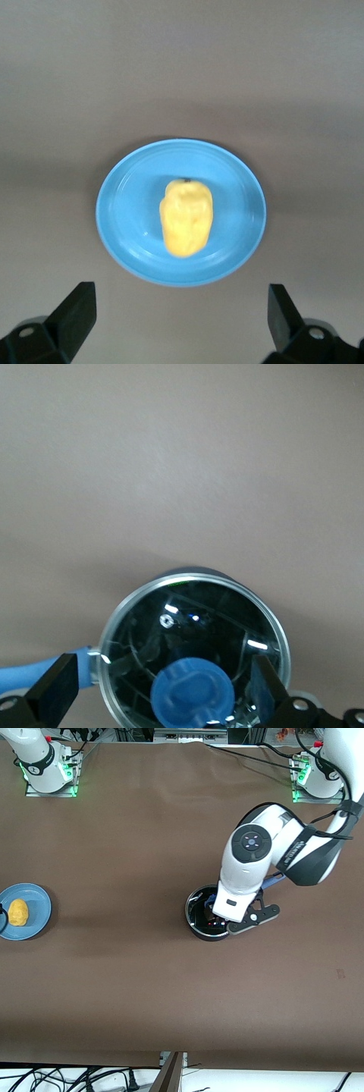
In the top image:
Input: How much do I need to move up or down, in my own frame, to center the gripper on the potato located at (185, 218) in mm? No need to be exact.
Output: Up: 7 mm.
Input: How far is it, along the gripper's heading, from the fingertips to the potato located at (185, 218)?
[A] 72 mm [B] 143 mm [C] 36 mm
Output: B
